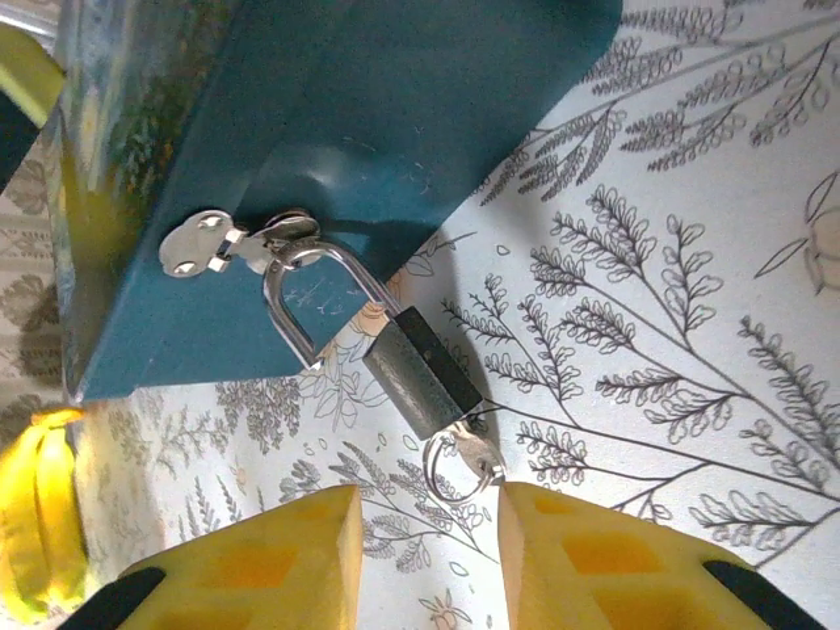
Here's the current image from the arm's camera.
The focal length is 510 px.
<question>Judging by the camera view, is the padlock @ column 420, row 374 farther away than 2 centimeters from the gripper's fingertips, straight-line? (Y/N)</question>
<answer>Y</answer>
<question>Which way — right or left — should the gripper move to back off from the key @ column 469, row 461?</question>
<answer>Left</answer>
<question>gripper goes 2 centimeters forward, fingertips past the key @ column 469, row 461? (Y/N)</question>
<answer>N</answer>
